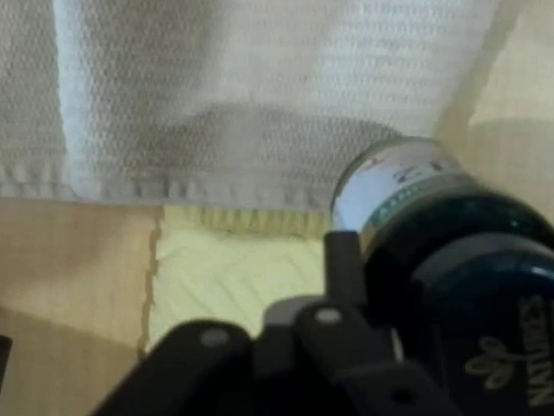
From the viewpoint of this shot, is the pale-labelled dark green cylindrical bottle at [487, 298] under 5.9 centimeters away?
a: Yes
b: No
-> b
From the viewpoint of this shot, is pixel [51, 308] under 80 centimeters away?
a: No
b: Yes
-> b
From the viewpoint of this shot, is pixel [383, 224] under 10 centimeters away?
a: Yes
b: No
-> b
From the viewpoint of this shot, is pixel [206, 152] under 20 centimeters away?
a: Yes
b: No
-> b
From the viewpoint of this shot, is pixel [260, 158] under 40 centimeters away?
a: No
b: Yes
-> b
